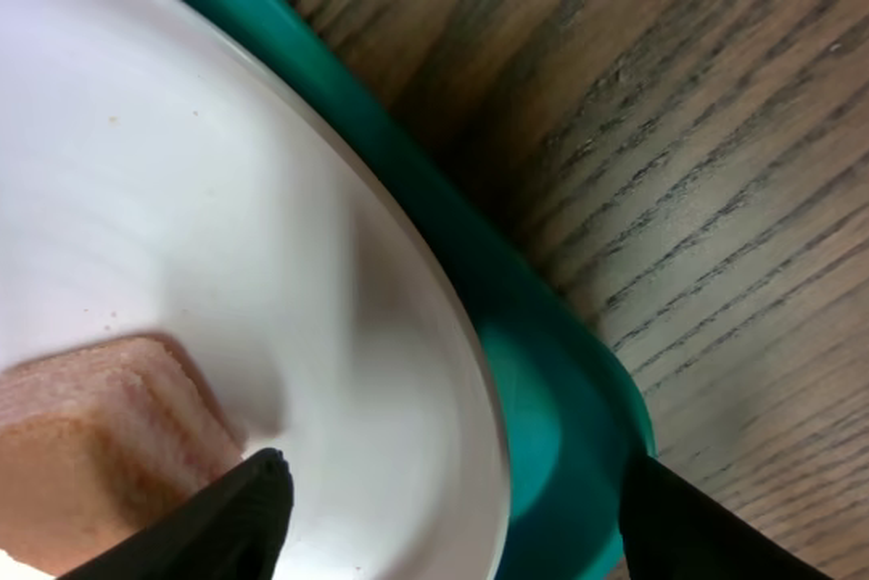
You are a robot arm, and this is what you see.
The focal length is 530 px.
1. Could you estimate how far the plate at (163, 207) is from the fingertips of the gripper?
A: 23.7 cm B: 12.7 cm C: 6.8 cm
C
